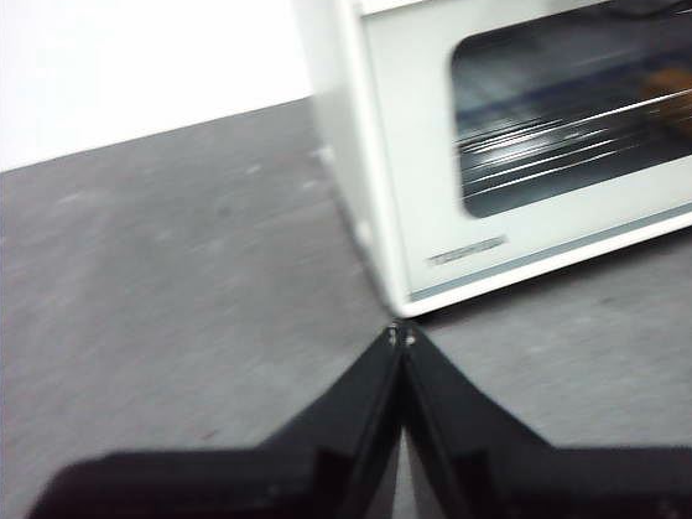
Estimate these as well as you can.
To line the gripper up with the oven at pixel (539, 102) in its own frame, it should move 6.1 centimetres right and 3.5 centimetres up.
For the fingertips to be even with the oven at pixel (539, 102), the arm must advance 15.4 centimetres.
